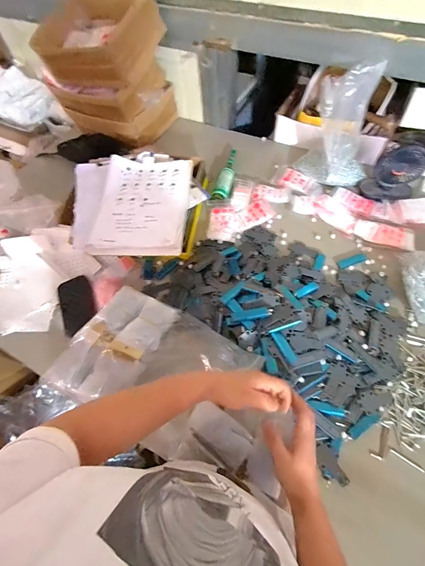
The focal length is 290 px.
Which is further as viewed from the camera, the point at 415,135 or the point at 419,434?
the point at 415,135

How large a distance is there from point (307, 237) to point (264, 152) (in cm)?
39.4

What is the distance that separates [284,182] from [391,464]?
757 millimetres

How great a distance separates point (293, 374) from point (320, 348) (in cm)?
7.9

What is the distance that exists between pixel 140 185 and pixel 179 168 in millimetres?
116

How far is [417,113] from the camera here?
2.777ft

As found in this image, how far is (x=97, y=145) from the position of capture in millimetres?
1029

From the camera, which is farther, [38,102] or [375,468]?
[38,102]

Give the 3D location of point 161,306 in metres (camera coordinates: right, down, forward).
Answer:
(-0.112, 0.052, 0.643)

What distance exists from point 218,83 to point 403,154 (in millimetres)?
623

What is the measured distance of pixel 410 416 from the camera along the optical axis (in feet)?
1.875

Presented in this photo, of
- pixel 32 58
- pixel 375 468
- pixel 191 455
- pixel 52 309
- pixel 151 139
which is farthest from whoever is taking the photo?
pixel 32 58

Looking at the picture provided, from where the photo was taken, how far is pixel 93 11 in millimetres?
935

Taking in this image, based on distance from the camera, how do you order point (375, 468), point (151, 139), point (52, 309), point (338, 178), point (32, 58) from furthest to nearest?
1. point (32, 58)
2. point (151, 139)
3. point (338, 178)
4. point (52, 309)
5. point (375, 468)

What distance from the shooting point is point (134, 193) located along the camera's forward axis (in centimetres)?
75.3

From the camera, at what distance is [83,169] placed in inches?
31.48

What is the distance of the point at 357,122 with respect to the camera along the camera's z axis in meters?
0.800

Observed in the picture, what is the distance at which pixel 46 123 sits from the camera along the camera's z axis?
1141 millimetres

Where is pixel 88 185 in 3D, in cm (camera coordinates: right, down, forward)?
(-33.2, -26.2, 77.8)

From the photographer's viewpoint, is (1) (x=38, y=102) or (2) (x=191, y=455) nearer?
(2) (x=191, y=455)

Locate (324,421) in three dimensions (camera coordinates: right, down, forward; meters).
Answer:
(0.211, 0.262, 0.550)

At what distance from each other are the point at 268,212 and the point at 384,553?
79.3 cm

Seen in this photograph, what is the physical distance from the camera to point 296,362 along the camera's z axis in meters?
0.590
